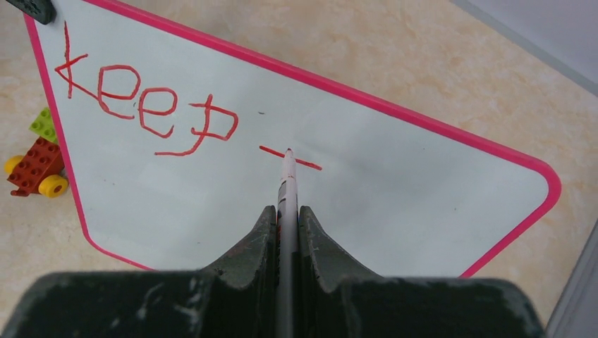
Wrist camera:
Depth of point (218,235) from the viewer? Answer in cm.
approximately 27.8 centimeters
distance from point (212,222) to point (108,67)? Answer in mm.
approximately 143 millimeters
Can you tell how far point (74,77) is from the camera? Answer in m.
approximately 0.212 meters
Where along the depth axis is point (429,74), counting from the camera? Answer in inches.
approximately 17.0 inches
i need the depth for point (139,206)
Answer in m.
approximately 0.281 meters
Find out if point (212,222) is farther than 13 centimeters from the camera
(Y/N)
Y
